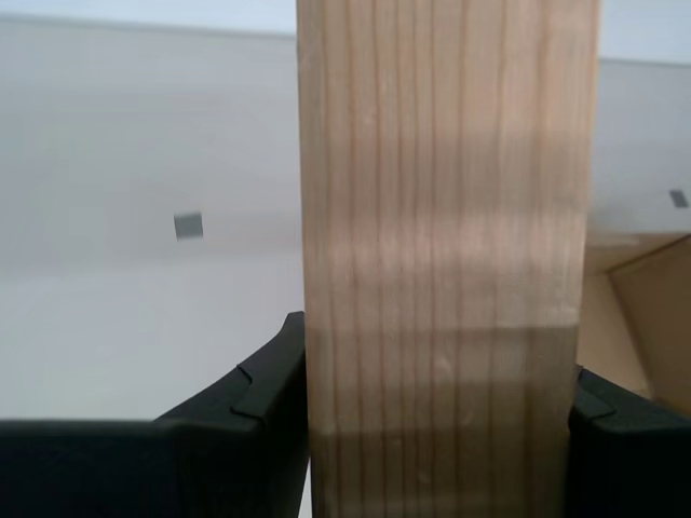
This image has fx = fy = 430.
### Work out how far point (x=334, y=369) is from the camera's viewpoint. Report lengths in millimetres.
63 millimetres

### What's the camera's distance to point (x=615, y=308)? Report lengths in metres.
0.453 metres

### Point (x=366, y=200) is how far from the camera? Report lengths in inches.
2.3 inches

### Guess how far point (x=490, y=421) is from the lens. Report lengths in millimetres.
63 millimetres

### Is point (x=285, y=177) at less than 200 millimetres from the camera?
no

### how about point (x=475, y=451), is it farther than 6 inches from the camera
no

